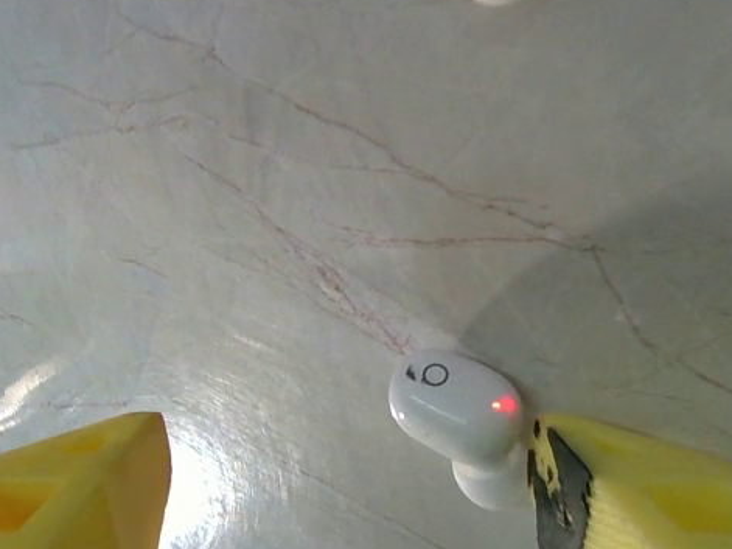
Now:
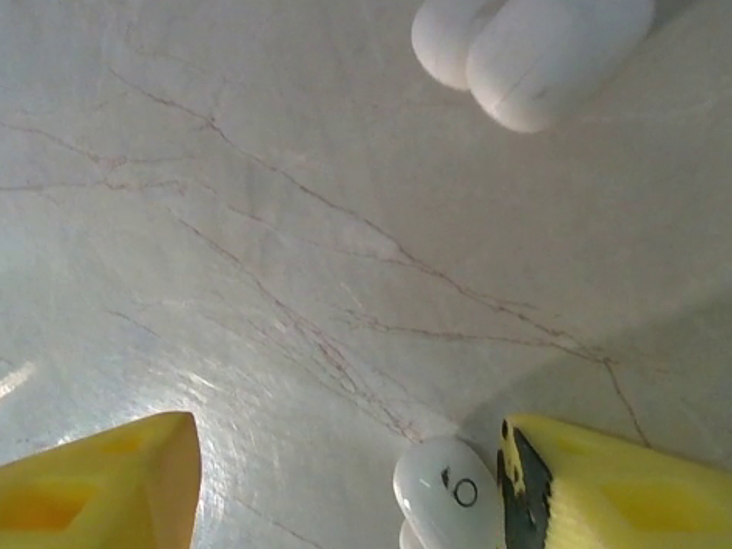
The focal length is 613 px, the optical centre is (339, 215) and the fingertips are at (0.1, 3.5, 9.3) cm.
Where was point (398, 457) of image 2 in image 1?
[394, 372]
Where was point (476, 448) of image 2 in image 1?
[473, 360]
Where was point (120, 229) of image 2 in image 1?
[130, 173]
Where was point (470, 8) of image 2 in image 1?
out of view
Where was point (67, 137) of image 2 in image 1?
[80, 86]
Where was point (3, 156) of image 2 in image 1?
[22, 114]
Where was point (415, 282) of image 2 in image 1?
[407, 189]
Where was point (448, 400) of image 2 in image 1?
[443, 310]
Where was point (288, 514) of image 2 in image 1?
[294, 450]
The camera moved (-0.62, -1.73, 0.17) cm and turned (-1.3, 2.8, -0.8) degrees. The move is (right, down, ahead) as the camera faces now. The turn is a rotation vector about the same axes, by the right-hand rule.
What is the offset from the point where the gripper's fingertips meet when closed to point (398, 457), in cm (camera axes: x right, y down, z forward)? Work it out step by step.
In image 1: (394, 372)
Lens distortion: small
With the camera's turn undone = (394, 372) rotated by (1.3, -2.8, 0.8) degrees = (362, 357)
Disparity in y = 357 - 457 = -100 px
Pixels from centre = 357 - 215 = 142 px
Depth = (focal length * move down - pixels from centre * move ahead) / disparity = (613 * (-1.73) - 142 * 0.17) / (-100) = (-1060.49 - 24.14) / (-100) = -1084.63 / (-100) = 10.8 cm
Right of the camera = (x - centre x) * depth / focal length = (398 - 339) * 10.8 / 613 = 1.0 cm
Down from the camera = (y - centre y) * depth / focal length = (457 - 215) * 10.8 / 613 = 4.3 cm
Offset = (right, down, depth) - fingertips = (1.0, 4.3, 10.8) - (0.1, 3.5, 9.3) = (0.9, 0.8, 1.5) cm
Would the fingertips close on that exact spot? maybe
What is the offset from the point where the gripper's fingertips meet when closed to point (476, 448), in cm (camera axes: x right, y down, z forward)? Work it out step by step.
In image 1: (473, 360)
Lens distortion: small
With the camera's turn undone = (473, 360) rotated by (1.3, -2.8, 0.8) degrees = (439, 346)
Disparity in y = 346 - 448 = -102 px
Pixels from centre = 346 - 215 = 131 px
Depth = (focal length * move down - pixels from centre * move ahead) / disparity = (613 * (-1.73) - 131 * 0.17) / (-102) = (-1060.49 - 22.27) / (-102) = -1082.76 / (-102) = 10.6 cm
Right of the camera = (x - centre x) * depth / focal length = (476 - 339) * 10.6 / 613 = 2.4 cm
Down from the camera = (y - centre y) * depth / focal length = (448 - 215) * 10.6 / 613 = 4.0 cm
Offset = (right, down, depth) - fingertips = (2.4, 4.0, 10.6) - (0.1, 3.5, 9.3) = (2.3, 0.5, 1.3) cm
Would the fingertips close on that exact spot? maybe
